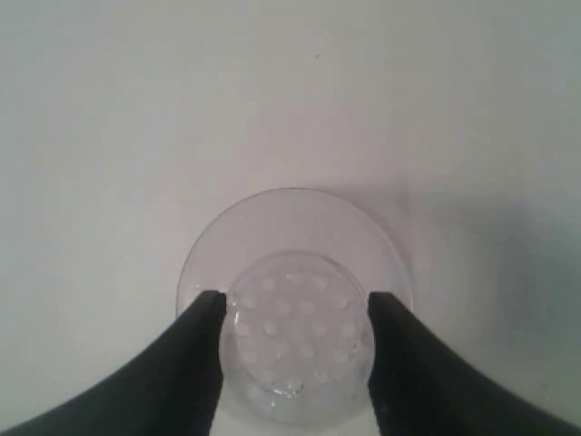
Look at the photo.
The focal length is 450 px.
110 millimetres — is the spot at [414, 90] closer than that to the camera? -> No
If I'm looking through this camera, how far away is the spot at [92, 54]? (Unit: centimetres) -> ~18.9 centimetres
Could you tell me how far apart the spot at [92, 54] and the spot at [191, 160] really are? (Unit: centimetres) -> ~6.1 centimetres
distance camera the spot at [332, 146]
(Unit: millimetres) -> ~188 millimetres
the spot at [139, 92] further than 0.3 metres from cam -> No
